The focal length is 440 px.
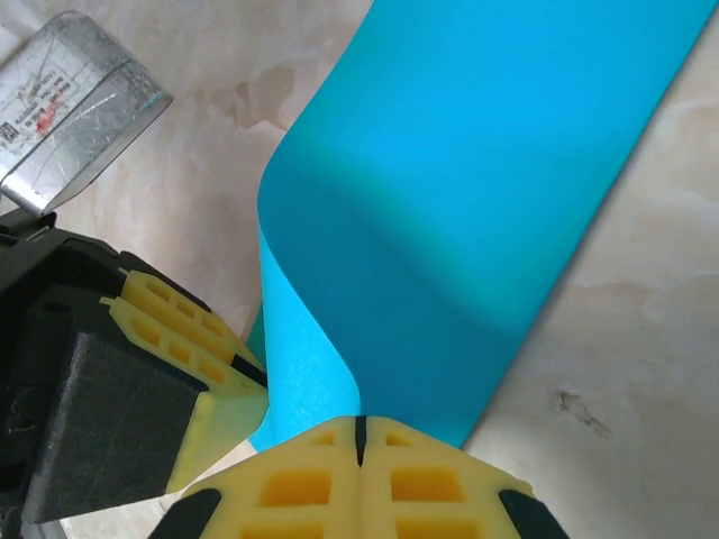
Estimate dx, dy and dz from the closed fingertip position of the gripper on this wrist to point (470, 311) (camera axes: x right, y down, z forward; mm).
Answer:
(28, -26, 21)

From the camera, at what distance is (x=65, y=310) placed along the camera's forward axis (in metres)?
0.114

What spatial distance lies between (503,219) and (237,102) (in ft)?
0.460

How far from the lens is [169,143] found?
23.4 centimetres

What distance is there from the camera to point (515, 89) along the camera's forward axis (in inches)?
4.47

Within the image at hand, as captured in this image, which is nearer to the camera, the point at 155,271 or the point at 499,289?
the point at 499,289

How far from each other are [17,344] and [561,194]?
13.8 cm

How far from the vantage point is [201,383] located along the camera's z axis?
0.414ft

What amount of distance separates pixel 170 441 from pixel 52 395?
0.108 ft

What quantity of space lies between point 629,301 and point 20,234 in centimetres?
17.8

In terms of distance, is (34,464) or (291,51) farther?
(291,51)

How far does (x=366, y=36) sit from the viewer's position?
14.8 centimetres

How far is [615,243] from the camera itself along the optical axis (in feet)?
0.326

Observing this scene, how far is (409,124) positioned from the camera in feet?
0.431

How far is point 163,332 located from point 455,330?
86 millimetres

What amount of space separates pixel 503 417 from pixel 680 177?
0.068 m

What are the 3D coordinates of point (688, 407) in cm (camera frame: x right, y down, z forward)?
(6.7, 2.7, 8.9)

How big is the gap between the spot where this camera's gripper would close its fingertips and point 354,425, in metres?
0.010

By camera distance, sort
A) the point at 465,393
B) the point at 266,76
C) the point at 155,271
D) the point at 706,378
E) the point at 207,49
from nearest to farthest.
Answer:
1. the point at 706,378
2. the point at 465,393
3. the point at 155,271
4. the point at 266,76
5. the point at 207,49

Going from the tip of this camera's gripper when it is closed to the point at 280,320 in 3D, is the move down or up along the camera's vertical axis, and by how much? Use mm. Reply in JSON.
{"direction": "up", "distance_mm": 24}

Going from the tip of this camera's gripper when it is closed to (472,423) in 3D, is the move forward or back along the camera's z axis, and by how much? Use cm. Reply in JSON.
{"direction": "forward", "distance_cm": 2.0}

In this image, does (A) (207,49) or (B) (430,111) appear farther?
(A) (207,49)

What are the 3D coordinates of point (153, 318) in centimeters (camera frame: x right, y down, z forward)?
(-7.0, 1.5, 14.9)

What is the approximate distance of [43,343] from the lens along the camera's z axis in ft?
0.356

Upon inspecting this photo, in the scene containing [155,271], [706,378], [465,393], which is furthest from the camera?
[155,271]

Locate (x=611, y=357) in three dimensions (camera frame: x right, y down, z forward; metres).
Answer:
(0.056, 0.019, 0.098)

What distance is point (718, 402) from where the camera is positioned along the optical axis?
8.6 cm
